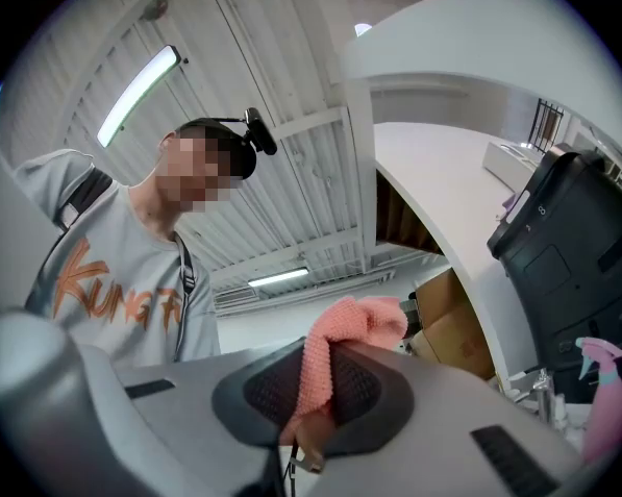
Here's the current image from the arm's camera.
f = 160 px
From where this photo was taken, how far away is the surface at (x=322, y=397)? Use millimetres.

79

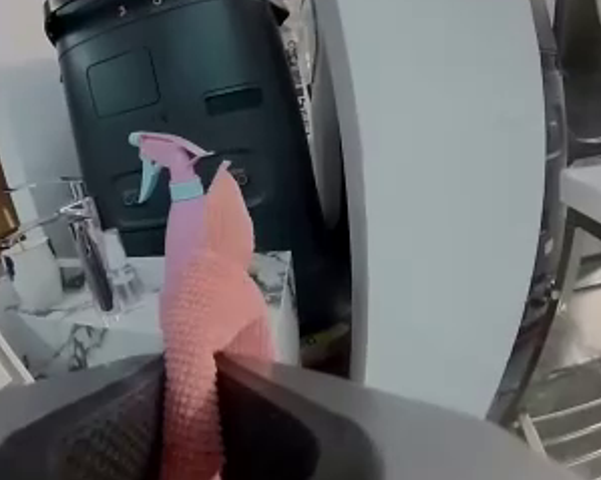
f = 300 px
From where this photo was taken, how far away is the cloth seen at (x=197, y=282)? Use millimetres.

100

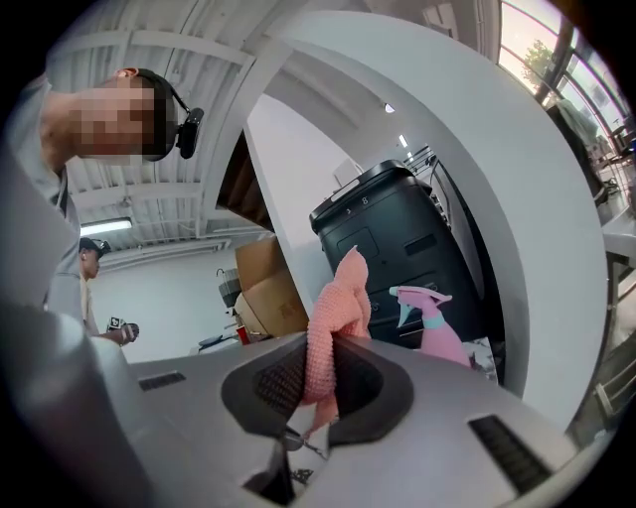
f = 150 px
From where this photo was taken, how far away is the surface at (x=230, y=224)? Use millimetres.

2593

